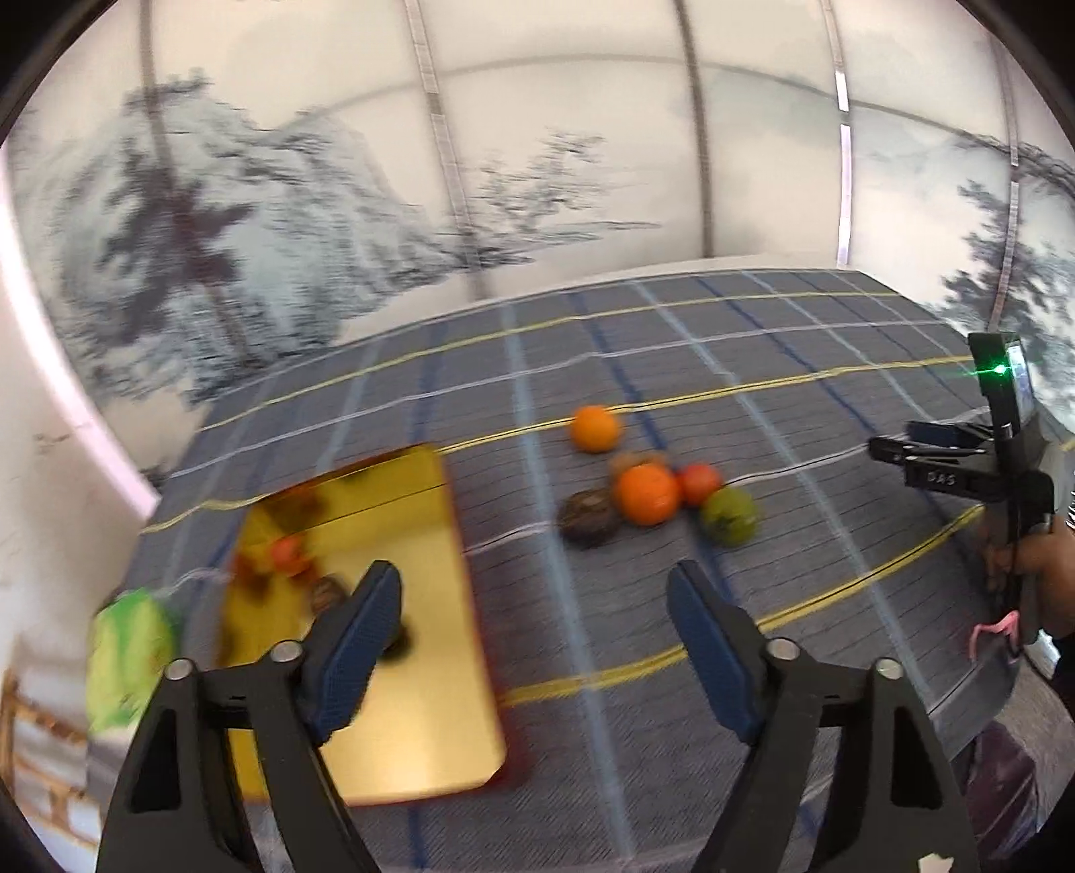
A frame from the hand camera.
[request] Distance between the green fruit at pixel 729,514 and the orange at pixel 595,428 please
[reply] Approx. 12.5 cm.
